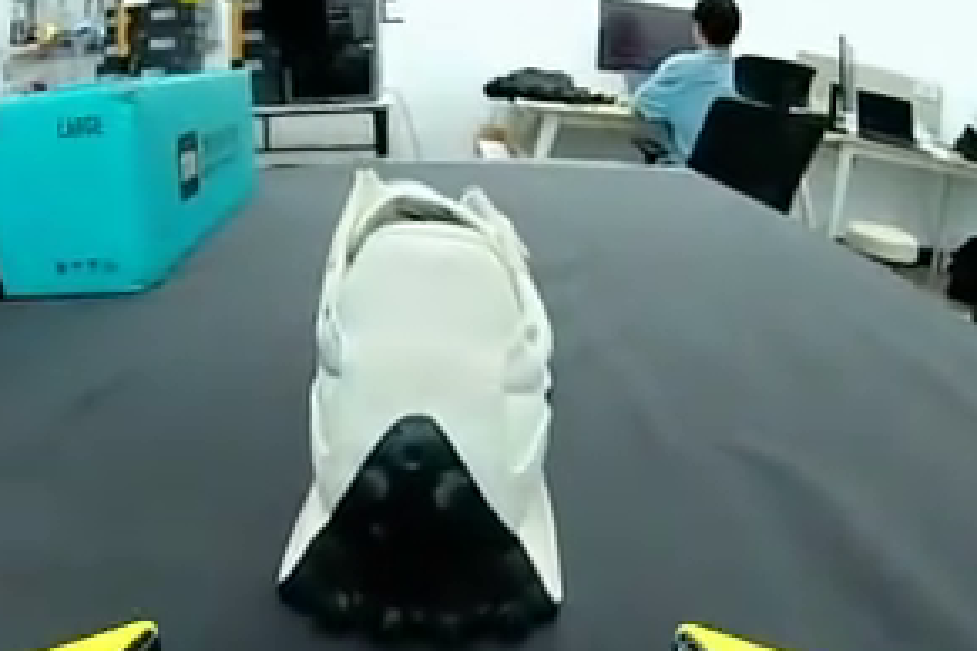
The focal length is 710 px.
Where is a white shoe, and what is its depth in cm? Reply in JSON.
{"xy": [421, 535], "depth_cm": 18.3}
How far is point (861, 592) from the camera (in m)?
0.211
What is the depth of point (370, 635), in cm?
20.7
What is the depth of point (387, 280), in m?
0.177
